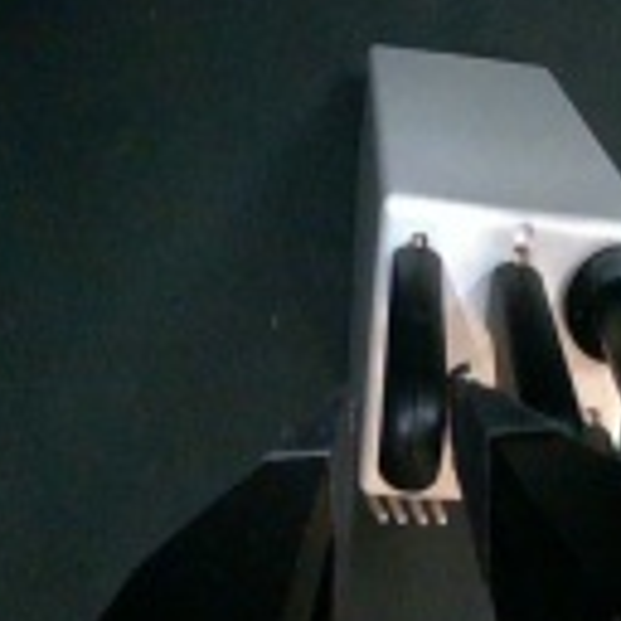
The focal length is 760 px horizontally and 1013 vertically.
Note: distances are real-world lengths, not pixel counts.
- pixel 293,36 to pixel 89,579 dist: 19.0 centimetres
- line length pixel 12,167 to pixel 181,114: 7.3 centimetres
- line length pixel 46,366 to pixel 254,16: 14.1 centimetres
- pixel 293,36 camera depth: 33.1 centimetres
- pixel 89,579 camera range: 31.9 centimetres
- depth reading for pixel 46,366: 32.7 centimetres
